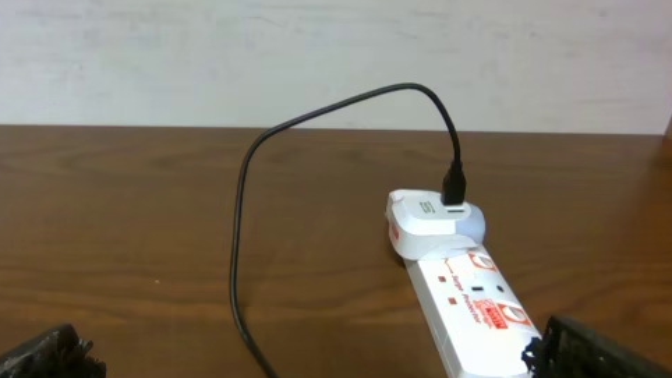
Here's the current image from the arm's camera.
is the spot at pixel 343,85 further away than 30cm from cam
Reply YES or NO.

YES

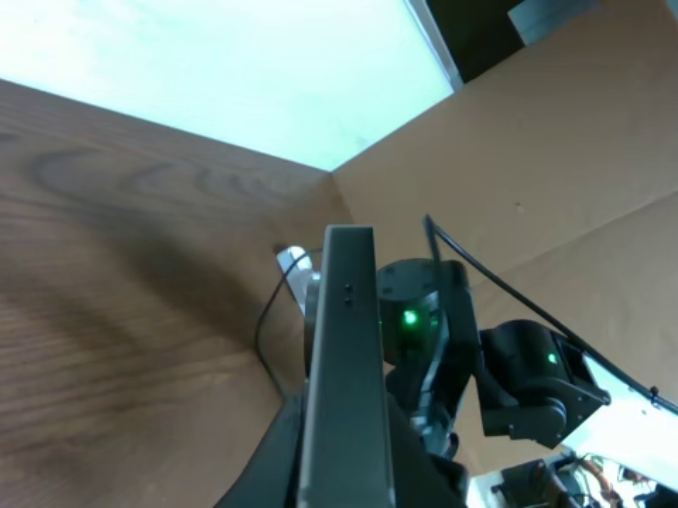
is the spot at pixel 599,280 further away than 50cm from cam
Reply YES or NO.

YES

